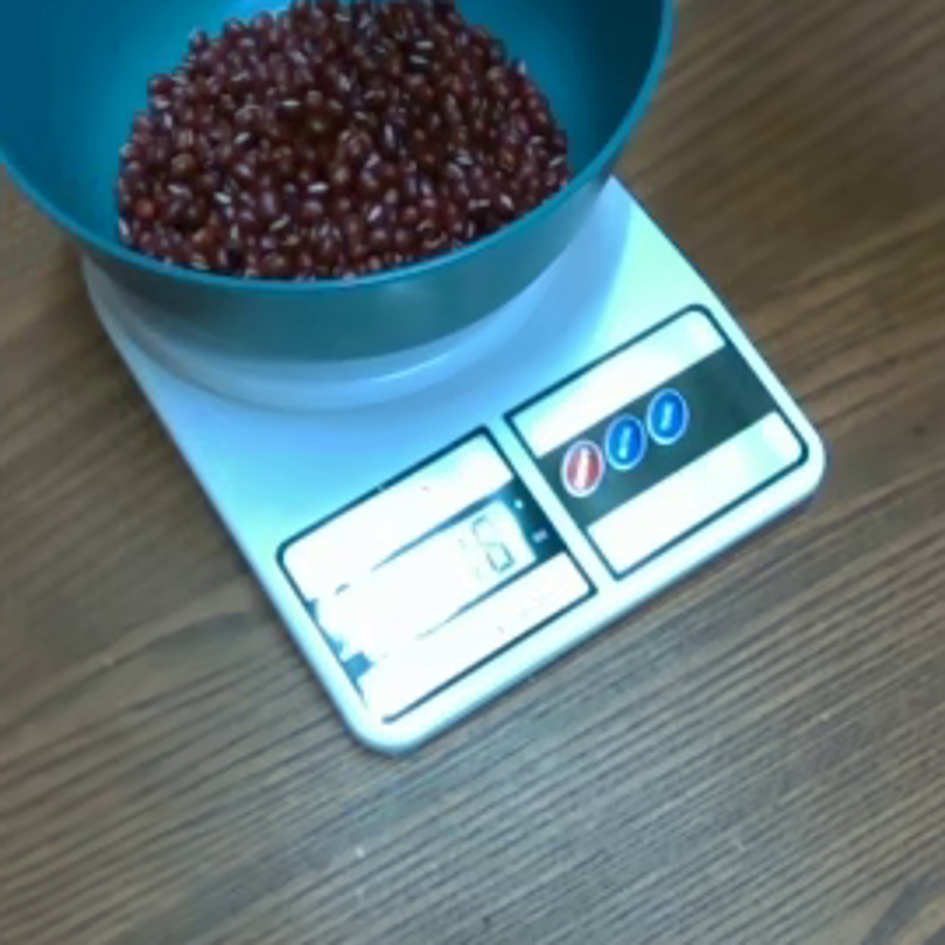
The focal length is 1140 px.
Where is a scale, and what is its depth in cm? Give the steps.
Location: (481, 484)
Opposite edges: (224, 521), (670, 243)
Span in pixels = √((670 - 224)² + (521 - 243)²) = 526 px
True span ≈ 15.1 cm
Distance = focal length × true span / span in pixels = 1140 × 15.1 / 526 = 32.7 cm
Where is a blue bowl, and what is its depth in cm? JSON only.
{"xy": [78, 8], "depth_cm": 29.6}
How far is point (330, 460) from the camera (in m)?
0.310
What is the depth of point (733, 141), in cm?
37.2
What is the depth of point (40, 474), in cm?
33.5
